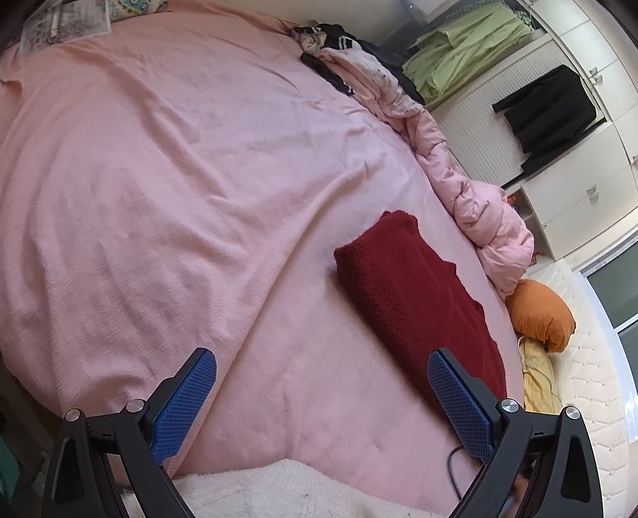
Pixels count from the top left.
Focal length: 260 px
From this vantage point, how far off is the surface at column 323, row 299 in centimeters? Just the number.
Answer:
24.2
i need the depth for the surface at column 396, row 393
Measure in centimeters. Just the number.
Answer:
24.3
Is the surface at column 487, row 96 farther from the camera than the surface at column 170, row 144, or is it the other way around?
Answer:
surface at column 487, row 96
